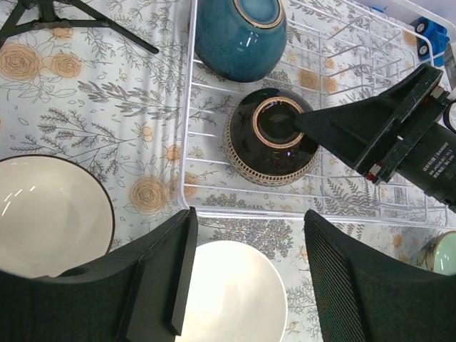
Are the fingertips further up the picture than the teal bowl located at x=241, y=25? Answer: no
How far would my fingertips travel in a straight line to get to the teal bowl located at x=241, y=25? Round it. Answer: 24 centimeters
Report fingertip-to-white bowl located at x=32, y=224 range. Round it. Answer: 24 centimeters
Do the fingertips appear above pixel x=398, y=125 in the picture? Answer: no
